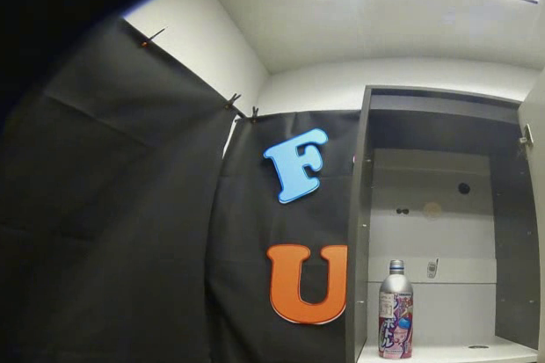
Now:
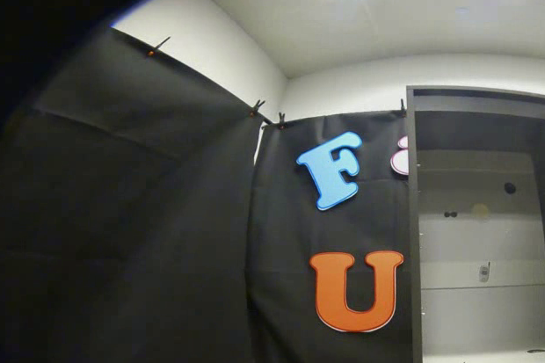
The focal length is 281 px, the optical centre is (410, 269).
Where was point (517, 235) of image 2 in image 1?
[467, 234]
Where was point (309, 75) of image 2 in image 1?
[288, 72]
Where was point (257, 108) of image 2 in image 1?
[232, 101]
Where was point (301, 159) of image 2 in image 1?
[267, 153]
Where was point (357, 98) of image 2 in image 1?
[329, 97]
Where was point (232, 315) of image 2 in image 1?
[191, 302]
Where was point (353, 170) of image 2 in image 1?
[317, 165]
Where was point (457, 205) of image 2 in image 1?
[410, 202]
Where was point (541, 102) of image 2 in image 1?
[500, 104]
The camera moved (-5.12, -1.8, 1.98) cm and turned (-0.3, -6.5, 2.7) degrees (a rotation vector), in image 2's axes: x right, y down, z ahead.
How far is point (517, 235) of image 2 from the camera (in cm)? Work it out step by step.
Match in image 1: (467, 234)
Lens distortion: too large to triangulate
Depth ≈ 68.5 cm
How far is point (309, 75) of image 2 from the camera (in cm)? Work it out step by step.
Match in image 1: (288, 72)
Lens distortion: too large to triangulate
Depth ≈ 148.0 cm
